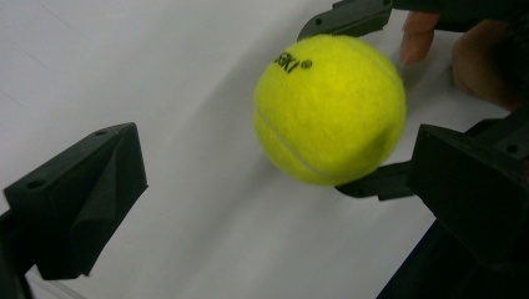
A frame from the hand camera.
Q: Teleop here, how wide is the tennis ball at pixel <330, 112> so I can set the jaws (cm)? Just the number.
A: 5.5
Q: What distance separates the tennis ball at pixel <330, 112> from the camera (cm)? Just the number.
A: 9.4
